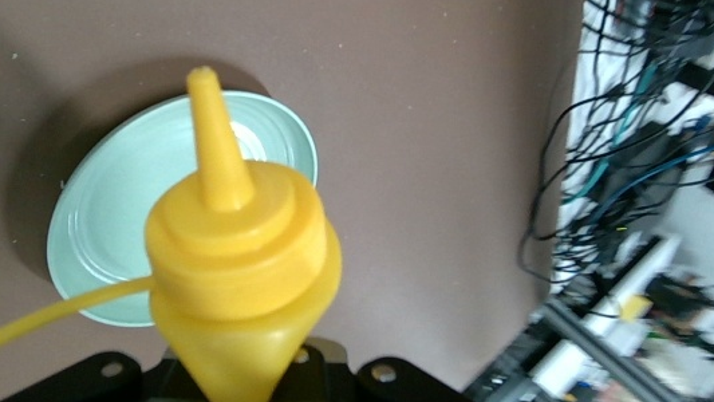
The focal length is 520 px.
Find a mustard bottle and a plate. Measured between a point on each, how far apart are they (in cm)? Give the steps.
Mustard bottle: pixel (243, 249), depth ≈ 9.7 cm
Plate: pixel (94, 249), depth ≈ 34.6 cm
Gap in the image plane ≈ 14.1 cm
Depth gap = 34.6 - 9.7 = 24.9 cm
Straight-line distance = √(gap in the image plane² + depth gap²) = √(14.1² + 24.9²) = 28.6 cm
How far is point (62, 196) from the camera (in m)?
0.295
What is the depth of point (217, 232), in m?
0.097
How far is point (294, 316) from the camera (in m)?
0.100
